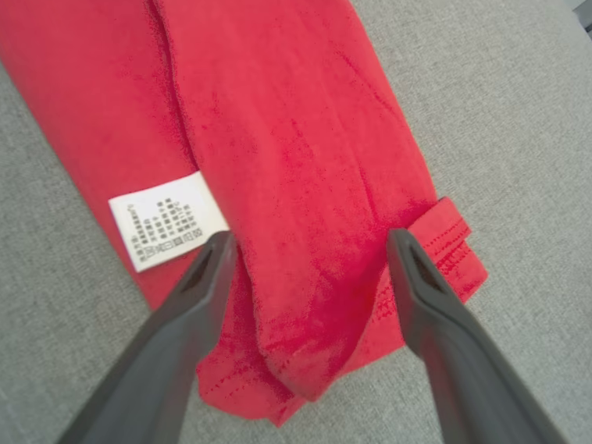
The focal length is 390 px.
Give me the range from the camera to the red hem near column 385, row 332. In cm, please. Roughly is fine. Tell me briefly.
Roughly 14 cm.
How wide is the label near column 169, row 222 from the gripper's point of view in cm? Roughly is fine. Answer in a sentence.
I'd say 3 cm.
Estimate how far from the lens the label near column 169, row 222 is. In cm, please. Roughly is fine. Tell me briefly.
13 cm or so.
